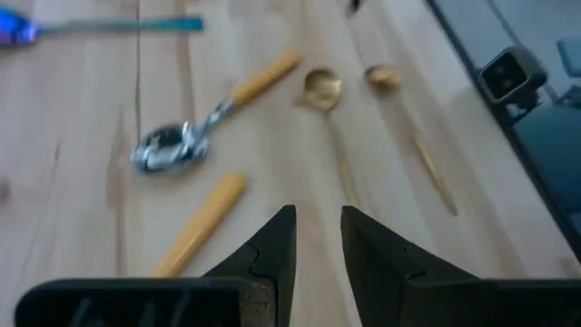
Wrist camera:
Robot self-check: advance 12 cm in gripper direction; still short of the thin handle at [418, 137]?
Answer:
yes
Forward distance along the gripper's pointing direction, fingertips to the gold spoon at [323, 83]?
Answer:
About 19.2 cm along the axis.
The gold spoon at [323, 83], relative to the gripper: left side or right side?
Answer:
My answer: right.
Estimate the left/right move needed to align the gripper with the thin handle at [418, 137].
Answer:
11.4 cm to the right or so.
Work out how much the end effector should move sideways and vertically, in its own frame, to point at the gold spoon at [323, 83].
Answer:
Go 1.8 cm to the right and 3.4 cm up.
